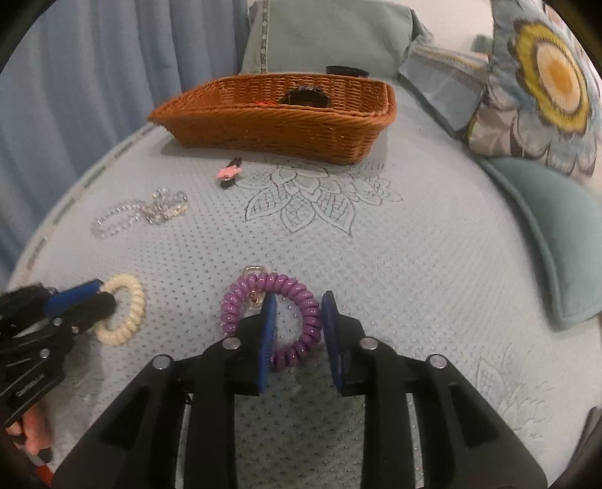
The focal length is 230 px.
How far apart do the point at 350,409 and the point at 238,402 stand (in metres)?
0.056

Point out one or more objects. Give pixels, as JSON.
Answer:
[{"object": "purple coil bracelet", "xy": [310, 320]}, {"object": "teal cushion", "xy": [556, 225]}]

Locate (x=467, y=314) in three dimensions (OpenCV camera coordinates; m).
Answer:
(0.113, 0.047, 0.121)

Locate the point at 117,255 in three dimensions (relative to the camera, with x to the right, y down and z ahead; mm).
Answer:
(-158, 10, 155)

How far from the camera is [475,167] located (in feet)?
0.871

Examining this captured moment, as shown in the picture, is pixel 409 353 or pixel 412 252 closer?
pixel 409 353

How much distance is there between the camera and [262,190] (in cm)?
19.6

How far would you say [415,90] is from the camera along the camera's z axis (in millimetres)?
591

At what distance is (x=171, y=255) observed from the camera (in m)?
0.153

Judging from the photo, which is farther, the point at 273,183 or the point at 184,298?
the point at 273,183

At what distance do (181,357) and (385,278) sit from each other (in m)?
0.132

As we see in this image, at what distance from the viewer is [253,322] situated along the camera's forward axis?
0.306 feet

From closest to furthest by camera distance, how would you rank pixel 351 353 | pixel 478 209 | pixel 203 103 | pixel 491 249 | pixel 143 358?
pixel 351 353
pixel 143 358
pixel 491 249
pixel 478 209
pixel 203 103

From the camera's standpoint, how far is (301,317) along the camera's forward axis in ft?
0.403

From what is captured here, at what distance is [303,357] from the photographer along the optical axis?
4.25 inches

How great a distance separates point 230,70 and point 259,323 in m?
1.242

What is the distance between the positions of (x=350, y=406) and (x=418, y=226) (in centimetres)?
14.2

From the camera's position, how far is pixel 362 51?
0.743 metres
